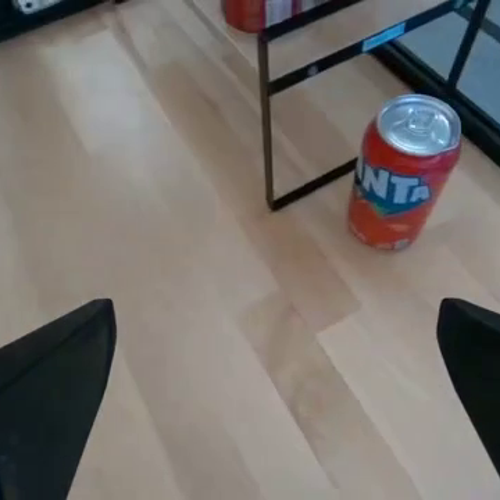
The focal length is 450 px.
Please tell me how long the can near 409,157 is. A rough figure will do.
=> I make the can near 409,157 about 12 cm.
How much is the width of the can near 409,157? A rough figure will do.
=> About 6 cm.
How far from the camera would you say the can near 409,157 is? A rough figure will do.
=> About 29 cm from the camera.
